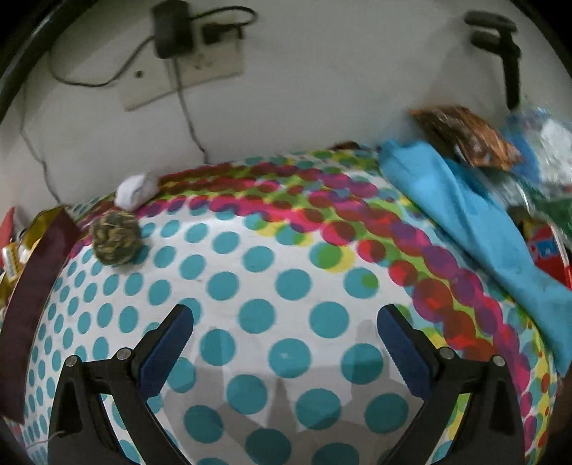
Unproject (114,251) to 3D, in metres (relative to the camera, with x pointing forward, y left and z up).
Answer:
(0.147, 0.146, -0.007)

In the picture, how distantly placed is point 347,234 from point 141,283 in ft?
0.592

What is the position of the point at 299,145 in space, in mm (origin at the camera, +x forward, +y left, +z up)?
(273, -19, 131)

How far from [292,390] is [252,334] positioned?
0.140ft

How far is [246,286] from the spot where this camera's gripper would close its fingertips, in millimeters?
36

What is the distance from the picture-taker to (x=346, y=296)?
13.7 cm

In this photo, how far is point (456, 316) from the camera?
0.112m

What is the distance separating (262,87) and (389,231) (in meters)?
0.213

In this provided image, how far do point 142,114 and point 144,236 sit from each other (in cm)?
17.4

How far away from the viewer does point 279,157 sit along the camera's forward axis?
27.0 centimetres

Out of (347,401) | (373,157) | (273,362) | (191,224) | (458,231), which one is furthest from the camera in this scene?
(373,157)

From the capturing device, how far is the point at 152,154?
264mm

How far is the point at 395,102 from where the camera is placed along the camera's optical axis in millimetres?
220

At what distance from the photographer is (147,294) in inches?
5.99

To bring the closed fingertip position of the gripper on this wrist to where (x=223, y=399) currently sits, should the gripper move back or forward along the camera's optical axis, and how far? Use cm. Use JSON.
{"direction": "back", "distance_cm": 2.9}

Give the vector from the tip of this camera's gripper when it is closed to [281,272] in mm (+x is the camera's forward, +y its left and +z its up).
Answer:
(26, 4, 16)

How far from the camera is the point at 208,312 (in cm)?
13.9

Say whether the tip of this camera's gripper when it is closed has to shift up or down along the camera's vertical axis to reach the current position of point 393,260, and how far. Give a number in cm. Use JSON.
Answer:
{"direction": "up", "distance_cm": 2.4}

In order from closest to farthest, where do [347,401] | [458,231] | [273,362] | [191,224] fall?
[347,401] → [273,362] → [458,231] → [191,224]

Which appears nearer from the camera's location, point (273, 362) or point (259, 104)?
point (273, 362)

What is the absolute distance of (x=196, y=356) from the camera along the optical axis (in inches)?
4.66

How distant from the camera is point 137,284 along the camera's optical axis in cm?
16.0

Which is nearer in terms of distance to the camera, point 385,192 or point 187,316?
point 187,316

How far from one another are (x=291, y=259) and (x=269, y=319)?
0.158 feet

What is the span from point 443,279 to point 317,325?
0.101m

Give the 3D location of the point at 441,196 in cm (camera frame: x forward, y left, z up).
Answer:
(16.0, -14.1, 4.2)

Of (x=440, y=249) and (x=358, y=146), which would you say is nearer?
(x=440, y=249)
